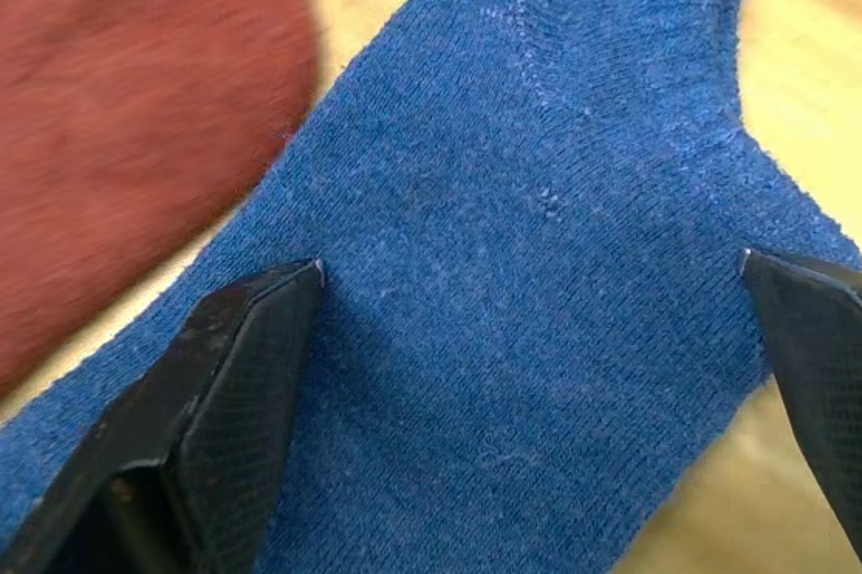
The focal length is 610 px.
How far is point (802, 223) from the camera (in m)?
0.10
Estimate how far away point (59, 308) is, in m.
0.11
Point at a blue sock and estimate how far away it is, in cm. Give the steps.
Pixel: (530, 187)
Edge pixels: (274, 167), (645, 518)
Size in pixels = √((645 - 274)² + (518 - 167)²) = 511 px
Real size ≈ 8.7 cm
Distance from the camera = focal length × real size / size in pixels = 610 × 8.7 / 511 = 10.4 cm
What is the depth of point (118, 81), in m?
0.12
